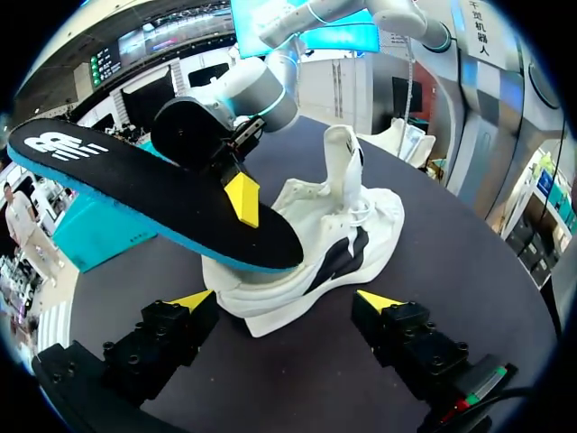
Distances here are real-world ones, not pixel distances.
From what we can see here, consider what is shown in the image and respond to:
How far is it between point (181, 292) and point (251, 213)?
7.76 inches

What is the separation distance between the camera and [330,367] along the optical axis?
0.155m

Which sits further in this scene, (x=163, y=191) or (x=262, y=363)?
(x=262, y=363)

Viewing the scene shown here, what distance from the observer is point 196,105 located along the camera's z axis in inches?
5.85

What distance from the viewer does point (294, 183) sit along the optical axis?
193 mm

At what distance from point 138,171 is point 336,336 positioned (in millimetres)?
231

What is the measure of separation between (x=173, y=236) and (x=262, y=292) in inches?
3.82

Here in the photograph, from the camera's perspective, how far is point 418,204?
31.8cm

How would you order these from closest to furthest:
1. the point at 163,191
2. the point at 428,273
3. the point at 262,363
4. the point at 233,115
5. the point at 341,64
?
the point at 163,191 < the point at 262,363 < the point at 428,273 < the point at 233,115 < the point at 341,64

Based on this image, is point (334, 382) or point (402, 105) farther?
point (402, 105)

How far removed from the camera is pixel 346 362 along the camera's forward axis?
0.156 m

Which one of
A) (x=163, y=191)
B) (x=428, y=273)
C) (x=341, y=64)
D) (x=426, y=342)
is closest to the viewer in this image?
(x=426, y=342)

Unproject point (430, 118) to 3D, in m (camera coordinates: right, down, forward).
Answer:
(1.737, -1.239, 1.560)

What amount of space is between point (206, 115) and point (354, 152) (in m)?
0.148

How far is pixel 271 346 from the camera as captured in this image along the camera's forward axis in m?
0.180

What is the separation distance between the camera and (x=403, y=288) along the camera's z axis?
0.680 ft

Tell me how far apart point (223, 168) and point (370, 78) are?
197.1 cm

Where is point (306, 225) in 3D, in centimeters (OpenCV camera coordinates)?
(2.1, 0.5, 19.9)

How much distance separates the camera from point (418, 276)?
0.702ft

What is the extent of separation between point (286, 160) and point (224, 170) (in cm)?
35.5

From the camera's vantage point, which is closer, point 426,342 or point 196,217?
point 426,342

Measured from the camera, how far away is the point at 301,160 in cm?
48.6

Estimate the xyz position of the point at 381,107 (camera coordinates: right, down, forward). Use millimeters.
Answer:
(954, -1137, 1494)
